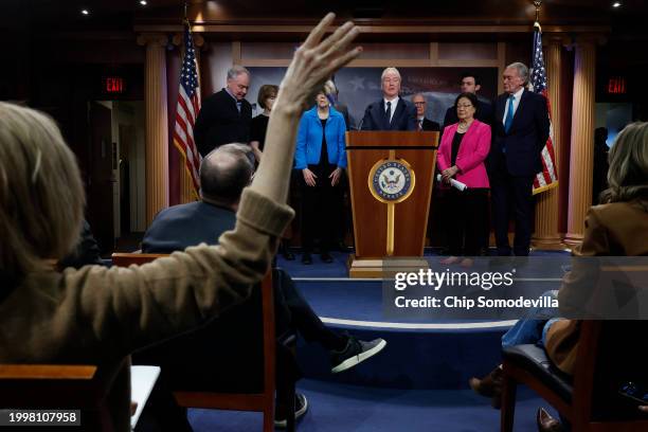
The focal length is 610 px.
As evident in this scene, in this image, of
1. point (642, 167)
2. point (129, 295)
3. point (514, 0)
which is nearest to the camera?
point (129, 295)

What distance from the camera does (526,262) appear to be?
174 inches

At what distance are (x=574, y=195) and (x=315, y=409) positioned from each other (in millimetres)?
4521

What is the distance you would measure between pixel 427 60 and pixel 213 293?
19.1ft

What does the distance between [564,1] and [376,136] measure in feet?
10.3

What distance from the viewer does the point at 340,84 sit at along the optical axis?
617cm

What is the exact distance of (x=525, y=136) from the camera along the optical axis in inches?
167

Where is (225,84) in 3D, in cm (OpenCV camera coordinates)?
(-101, -134, 623)

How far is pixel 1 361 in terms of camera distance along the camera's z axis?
0.69m

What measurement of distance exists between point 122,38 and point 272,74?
1.67m

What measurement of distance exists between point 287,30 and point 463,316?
3785 mm

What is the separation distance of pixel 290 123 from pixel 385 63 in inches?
223

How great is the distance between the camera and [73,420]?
0.70 m

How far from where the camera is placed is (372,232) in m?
3.96

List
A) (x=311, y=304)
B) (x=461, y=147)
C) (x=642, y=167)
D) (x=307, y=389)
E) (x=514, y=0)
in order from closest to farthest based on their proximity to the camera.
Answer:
(x=642, y=167) → (x=307, y=389) → (x=311, y=304) → (x=461, y=147) → (x=514, y=0)

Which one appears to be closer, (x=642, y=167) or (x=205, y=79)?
(x=642, y=167)

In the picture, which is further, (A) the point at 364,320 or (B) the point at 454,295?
(B) the point at 454,295

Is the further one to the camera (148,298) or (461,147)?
(461,147)

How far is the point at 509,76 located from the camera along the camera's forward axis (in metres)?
4.25

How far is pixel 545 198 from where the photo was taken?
6000 millimetres

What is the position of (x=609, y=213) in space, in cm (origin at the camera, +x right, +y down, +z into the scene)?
(76, -1, 163)

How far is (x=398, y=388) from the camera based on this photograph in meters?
2.80

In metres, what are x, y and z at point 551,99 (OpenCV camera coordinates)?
(2.23, -1.15, 6.02)
